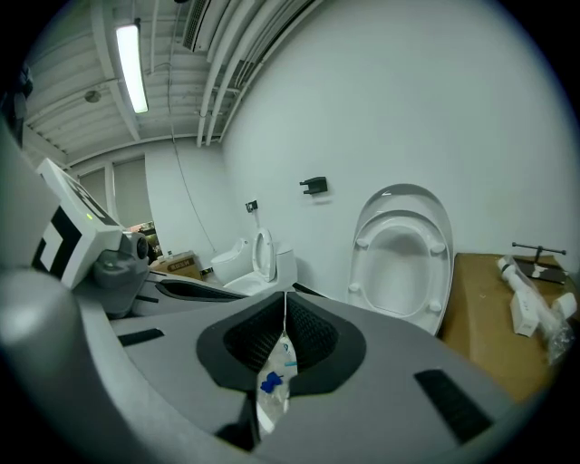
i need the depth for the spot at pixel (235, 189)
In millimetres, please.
It's roughly 2375 millimetres from the lens.
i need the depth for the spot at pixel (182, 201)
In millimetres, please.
It's roughly 2191 millimetres from the lens.
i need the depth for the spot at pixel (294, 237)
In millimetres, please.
It's roughly 1355 millimetres from the lens.
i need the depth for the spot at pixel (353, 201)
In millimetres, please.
It's roughly 779 millimetres from the lens.
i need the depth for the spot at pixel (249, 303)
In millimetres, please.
It's roughly 86 millimetres from the lens.
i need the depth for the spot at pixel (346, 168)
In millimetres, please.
It's roughly 754 millimetres from the lens.
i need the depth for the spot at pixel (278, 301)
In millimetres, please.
98 millimetres or so.
